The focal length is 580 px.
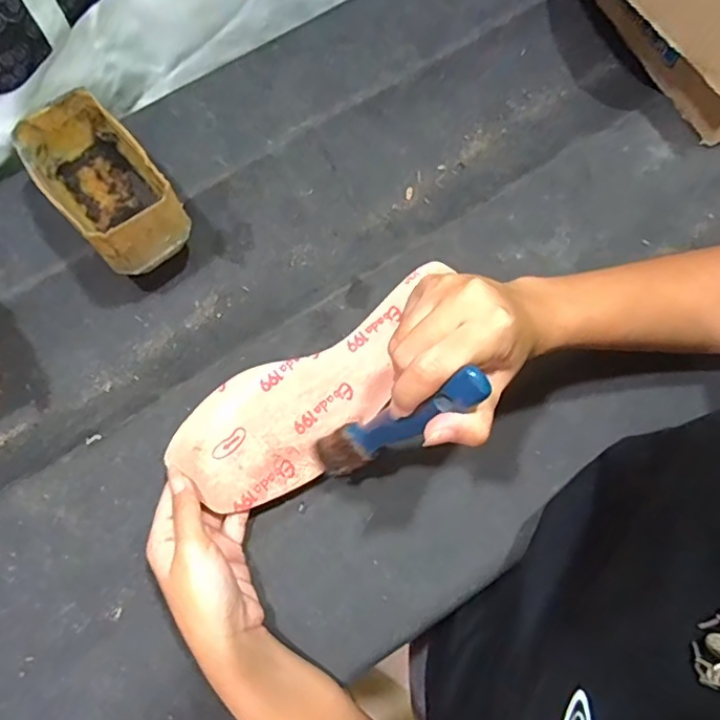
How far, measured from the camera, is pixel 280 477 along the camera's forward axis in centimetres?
38.6

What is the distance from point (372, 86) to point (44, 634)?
0.486 m

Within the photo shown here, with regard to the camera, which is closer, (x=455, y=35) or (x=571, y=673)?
(x=571, y=673)

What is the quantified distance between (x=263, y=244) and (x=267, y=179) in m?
0.054

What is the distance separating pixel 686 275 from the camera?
35.0 centimetres

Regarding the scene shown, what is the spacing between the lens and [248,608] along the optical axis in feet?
1.159

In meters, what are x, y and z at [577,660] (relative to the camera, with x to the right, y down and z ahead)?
(0.088, 0.122, 0.238)

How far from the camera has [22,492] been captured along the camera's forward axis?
16.03 inches

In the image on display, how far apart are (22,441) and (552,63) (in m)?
0.560

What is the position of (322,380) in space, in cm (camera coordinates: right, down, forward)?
(-2.6, 1.5, 40.4)

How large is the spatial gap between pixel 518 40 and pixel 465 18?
51 millimetres

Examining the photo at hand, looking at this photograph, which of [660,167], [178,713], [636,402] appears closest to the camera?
[178,713]

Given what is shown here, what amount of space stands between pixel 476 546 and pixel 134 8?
0.642 meters

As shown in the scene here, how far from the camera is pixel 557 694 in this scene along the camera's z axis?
0.781 feet

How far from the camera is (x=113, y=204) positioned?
46.0 centimetres

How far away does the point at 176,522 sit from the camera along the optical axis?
359 millimetres

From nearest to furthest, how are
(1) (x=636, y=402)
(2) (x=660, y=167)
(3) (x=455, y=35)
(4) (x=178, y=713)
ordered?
(4) (x=178, y=713), (1) (x=636, y=402), (2) (x=660, y=167), (3) (x=455, y=35)

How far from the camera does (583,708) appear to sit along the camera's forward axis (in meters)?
0.220

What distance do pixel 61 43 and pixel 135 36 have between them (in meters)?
0.097

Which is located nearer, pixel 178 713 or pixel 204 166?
pixel 178 713

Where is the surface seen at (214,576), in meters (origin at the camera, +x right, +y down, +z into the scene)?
(-0.085, 0.127, 0.338)

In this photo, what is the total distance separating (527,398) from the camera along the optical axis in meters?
0.417

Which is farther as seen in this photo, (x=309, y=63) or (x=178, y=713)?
(x=309, y=63)
